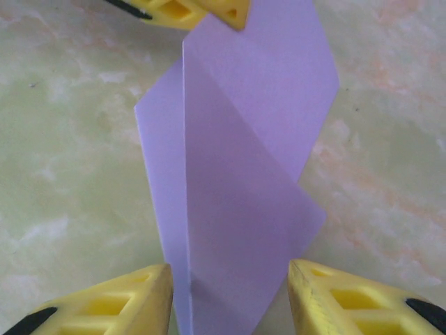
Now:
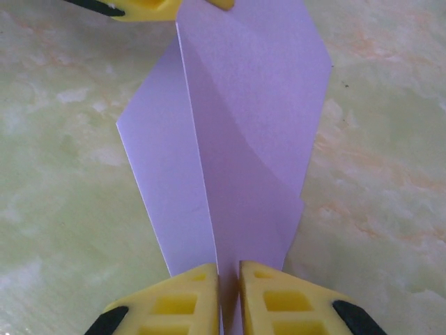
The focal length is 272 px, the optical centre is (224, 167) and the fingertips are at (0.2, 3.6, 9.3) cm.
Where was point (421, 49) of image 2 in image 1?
[429, 87]
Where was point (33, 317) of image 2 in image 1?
[57, 263]
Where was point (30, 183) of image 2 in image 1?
[66, 149]
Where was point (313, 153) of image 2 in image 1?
[316, 165]
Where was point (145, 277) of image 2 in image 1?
[156, 248]
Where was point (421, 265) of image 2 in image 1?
[395, 279]
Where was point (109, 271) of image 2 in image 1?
[127, 237]
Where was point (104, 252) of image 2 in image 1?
[124, 220]
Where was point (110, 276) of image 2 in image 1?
[127, 241]
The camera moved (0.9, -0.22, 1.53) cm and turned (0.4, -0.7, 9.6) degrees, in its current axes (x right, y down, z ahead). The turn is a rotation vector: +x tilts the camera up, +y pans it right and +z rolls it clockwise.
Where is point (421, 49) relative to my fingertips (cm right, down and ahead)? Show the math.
Match in image 1: (429, 87)
Lens distortion: small
Corrected for the turn = (429, 87) rotated by (-0.4, 0.7, -9.6) degrees = (417, 55)
Shift in y = 55 − 49 = 6 px, too small to triangulate
Estimated depth ≈ 20.7 cm
Right of the camera ≈ 15.1 cm
Down from the camera ≈ -9.1 cm
From the fingertips = (right, down, depth) − fingertips = (15.1, -9.1, 20.7) − (0.2, 3.6, 9.3) = (14.9, -12.7, 11.4) cm
Between the fingers? no
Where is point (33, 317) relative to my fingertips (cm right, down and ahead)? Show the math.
Match in image 1: (57, 263)
Lens distortion: small
Corrected for the turn = (57, 263) rotated by (-0.4, 0.7, -9.6) degrees = (79, 291)
Shift in x = 79 − 33 = 46 px
Pixels from centre = 79 − 224 = -145 px
Depth = (focal length × move right − pixels from centre × move ahead) / shift = (272 × 0.9 − (-145) × 1.53) / 46 = (244.8 − (-221.85)) / 46 = 466.65 / 46 = 10.1 cm
Right of the camera ≈ -7.2 cm
Down from the camera ≈ 5.6 cm
From the fingertips = (right, down, depth) − fingertips = (-7.2, 5.6, 10.1) − (0.2, 3.6, 9.3) = (-7.4, 2.0, 0.8) cm
Between the fingers? no
